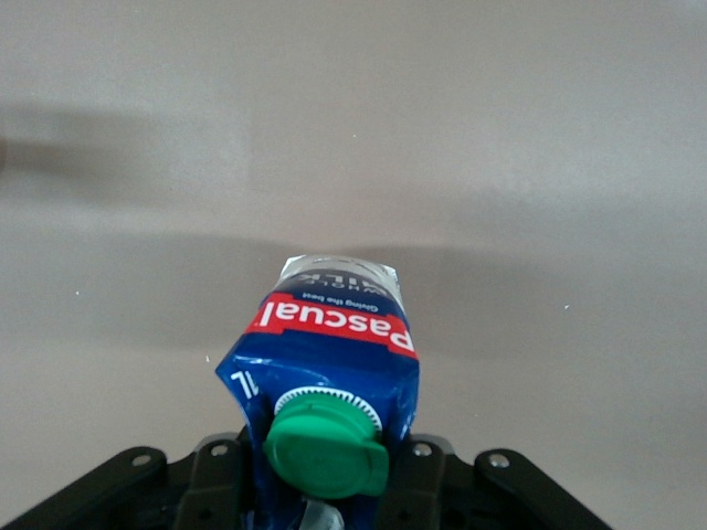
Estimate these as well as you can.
In the real scene, the spot at pixel (382, 317) and the spot at pixel (457, 154) are separated by 262 millimetres, point to point.
In this image, the depth of the milk at (327, 364) is roughly 122 millimetres.
Between the spot at pixel (379, 64) and the spot at pixel (521, 351), the one lying at greater depth is the spot at pixel (521, 351).
From the viewpoint of this photo, the spot at pixel (382, 317) is 149 millimetres away.
From the viewpoint, the spot at pixel (457, 154) is farther than the spot at pixel (268, 445) by approximately 252 millimetres.
